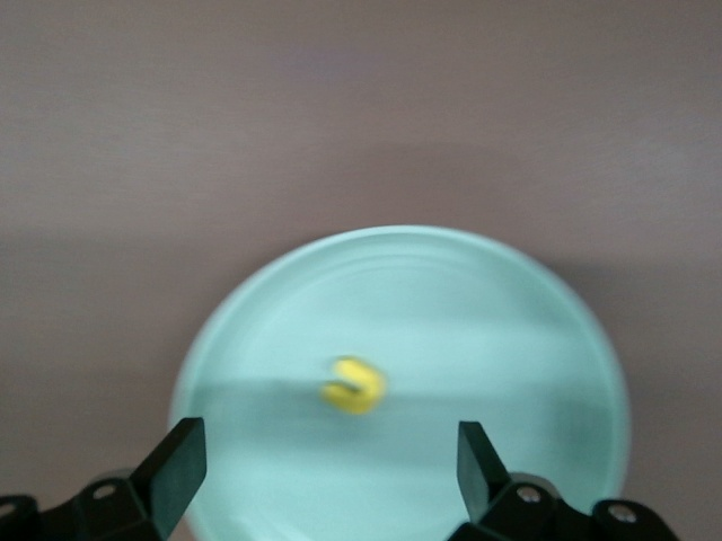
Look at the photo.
Checking: how far is the surface at (44, 168) from my camera right now? Reply in plain English.
Answer:
Seen from the camera, the surface at (44, 168) lies at a depth of 202 mm.
How far is it from the surface at (604, 310) over to the surface at (549, 275)? Reply in plain English.
Answer:
The surface at (604, 310) and the surface at (549, 275) are 32 mm apart.
Work out how far the surface at (472, 266) is from the camera's viewpoint. Reply in plain English.
Answer:
The surface at (472, 266) sits 192 mm from the camera.
How far back from the lens is the surface at (549, 275)? Reply in plain English.
Answer:
The surface at (549, 275) sits 208 mm from the camera.
